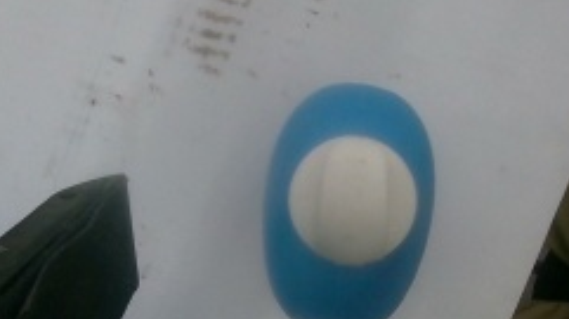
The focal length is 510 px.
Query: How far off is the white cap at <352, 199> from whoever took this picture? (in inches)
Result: 5.0
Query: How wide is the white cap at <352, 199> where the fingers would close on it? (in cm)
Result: 3.2
